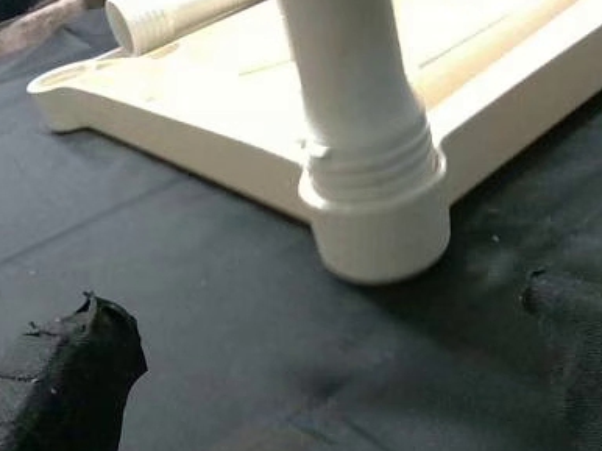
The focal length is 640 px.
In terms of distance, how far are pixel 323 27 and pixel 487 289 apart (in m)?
0.10

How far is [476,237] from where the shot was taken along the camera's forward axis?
241 millimetres

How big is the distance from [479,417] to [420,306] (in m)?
0.05

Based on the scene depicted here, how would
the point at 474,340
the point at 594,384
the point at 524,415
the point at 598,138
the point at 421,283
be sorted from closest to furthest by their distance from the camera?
the point at 594,384 < the point at 524,415 < the point at 474,340 < the point at 421,283 < the point at 598,138

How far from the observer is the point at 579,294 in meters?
0.09

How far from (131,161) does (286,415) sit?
9.40 inches

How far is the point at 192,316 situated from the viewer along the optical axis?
0.24 m

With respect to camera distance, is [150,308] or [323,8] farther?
[150,308]

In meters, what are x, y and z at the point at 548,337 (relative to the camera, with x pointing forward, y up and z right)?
(0.098, -0.017, 0.038)

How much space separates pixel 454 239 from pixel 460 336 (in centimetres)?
5.2

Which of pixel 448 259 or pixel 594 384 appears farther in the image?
pixel 448 259

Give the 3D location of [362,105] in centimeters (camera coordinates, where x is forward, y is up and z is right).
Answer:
(19.2, 3.5, 1.8)

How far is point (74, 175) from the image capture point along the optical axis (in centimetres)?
38.9

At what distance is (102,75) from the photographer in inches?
17.78

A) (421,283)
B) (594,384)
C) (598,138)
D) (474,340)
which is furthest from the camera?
(598,138)

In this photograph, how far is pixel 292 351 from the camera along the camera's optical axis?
8.39 inches

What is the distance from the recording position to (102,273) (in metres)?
0.28

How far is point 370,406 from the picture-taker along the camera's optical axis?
0.18m

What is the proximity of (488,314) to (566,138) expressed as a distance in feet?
0.38

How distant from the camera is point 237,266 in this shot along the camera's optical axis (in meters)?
0.26

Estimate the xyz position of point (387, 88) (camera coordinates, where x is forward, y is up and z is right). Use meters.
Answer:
(0.193, 0.040, 0.026)

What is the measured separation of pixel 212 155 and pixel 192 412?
150mm

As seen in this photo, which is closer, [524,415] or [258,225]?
[524,415]
